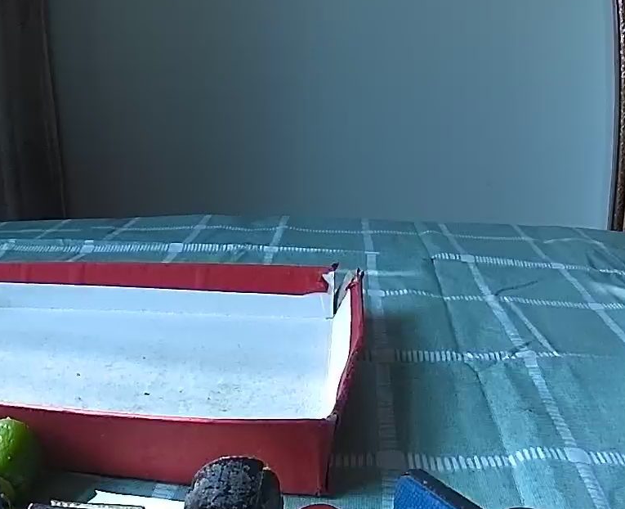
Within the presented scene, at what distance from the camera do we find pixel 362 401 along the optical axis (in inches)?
11.81

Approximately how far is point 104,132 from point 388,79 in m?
0.652

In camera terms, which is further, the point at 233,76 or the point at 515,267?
the point at 233,76

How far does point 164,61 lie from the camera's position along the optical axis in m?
1.258

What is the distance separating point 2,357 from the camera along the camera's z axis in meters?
0.329

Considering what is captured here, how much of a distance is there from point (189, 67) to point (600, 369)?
1.114 metres

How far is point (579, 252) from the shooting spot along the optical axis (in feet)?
1.956

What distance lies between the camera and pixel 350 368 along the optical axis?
0.263 m

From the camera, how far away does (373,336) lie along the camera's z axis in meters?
0.377

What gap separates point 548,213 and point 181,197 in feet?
2.524

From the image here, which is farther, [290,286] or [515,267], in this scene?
[515,267]

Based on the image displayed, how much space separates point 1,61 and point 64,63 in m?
0.173

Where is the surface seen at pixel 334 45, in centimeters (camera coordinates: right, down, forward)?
(5.4, -40.9, 115.7)

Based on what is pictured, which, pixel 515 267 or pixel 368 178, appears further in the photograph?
pixel 368 178

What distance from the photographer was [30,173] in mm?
1322

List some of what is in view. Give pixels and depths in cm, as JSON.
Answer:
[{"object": "green fruit", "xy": [2, 452], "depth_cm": 20.1}, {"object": "shallow red box", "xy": [59, 432], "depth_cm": 21.9}]

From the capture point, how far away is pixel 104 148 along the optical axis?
1347 millimetres

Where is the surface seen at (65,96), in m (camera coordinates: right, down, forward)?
(-0.569, -0.390, 1.341)
